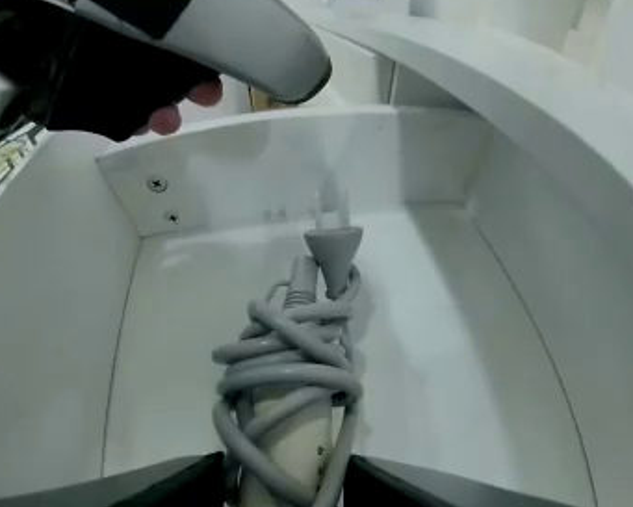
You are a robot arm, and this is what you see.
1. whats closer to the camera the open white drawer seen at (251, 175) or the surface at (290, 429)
surface at (290, 429)
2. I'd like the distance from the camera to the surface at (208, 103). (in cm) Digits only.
11.2
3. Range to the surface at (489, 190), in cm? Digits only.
22.1
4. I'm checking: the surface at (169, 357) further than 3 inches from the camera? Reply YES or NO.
YES
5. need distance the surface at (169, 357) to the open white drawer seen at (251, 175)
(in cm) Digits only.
13.7
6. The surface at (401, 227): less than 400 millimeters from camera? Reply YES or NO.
YES
